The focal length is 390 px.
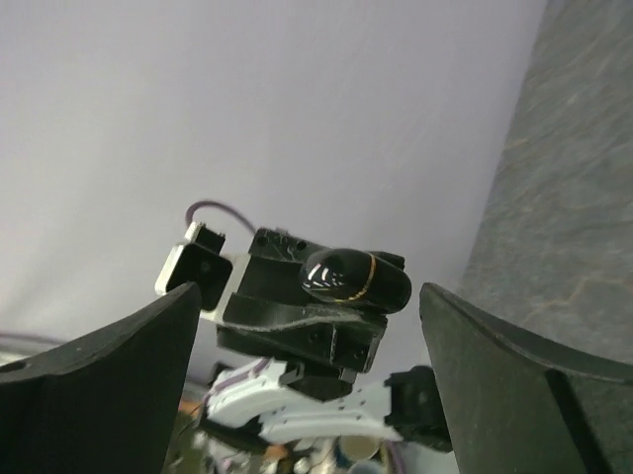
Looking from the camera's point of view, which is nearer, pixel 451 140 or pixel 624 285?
pixel 624 285

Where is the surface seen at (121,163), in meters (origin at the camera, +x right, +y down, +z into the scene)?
(-0.361, -0.139, 0.716)

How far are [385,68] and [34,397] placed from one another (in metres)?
0.732

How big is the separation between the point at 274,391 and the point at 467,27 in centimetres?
67.7

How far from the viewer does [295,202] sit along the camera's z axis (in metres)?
0.742

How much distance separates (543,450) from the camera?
0.071 metres

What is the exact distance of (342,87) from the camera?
0.697 metres

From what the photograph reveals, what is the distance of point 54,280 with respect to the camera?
0.768m

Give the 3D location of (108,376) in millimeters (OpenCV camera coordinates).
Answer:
(-44, 30, 82)

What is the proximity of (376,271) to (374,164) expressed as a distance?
0.592 metres

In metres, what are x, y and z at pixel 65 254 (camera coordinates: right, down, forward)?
(-0.491, 0.032, 0.756)

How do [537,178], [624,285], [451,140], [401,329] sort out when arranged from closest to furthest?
[624,285] < [537,178] < [451,140] < [401,329]

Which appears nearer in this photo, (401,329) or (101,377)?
(101,377)

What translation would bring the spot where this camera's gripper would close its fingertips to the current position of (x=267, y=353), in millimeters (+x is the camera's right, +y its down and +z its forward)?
(-32, 61, 125)

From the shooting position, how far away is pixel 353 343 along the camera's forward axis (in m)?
0.231

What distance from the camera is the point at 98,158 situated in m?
0.714

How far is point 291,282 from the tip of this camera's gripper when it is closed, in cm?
11.0

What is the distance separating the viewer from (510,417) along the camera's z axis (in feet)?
0.269

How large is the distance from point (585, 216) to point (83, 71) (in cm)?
80.1

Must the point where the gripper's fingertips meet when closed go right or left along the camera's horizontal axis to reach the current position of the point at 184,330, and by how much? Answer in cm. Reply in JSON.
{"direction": "left", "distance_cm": 4.2}

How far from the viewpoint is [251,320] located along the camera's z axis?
239 millimetres

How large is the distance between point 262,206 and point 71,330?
1.574ft

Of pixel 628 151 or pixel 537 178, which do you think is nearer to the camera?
pixel 628 151

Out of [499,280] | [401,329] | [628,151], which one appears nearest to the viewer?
[628,151]

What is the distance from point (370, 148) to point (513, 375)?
673mm

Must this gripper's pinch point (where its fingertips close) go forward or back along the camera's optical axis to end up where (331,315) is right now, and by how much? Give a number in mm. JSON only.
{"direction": "forward", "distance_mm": 38}

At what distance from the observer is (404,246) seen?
0.766 metres
